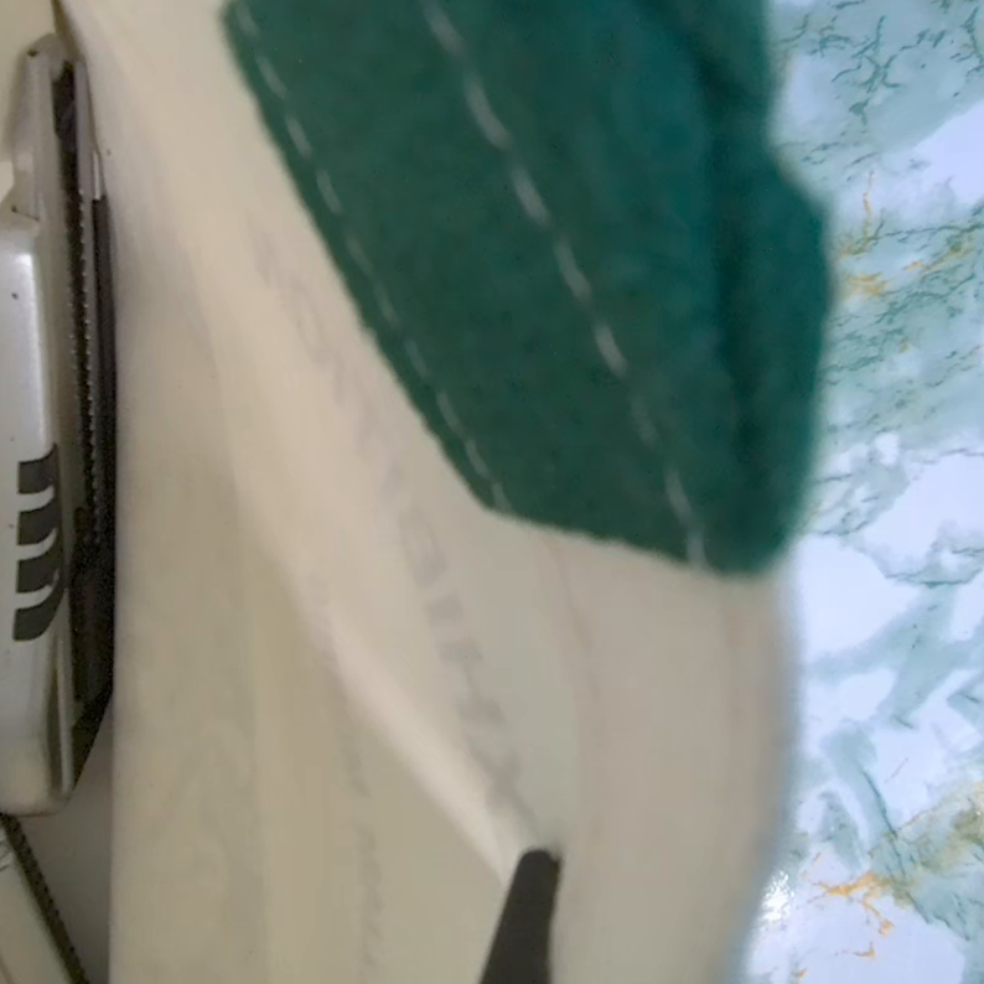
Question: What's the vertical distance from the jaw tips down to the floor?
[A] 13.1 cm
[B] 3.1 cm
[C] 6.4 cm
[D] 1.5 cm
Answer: [A] 13.1 cm

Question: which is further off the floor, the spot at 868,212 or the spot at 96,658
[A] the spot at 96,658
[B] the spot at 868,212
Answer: [A] the spot at 96,658

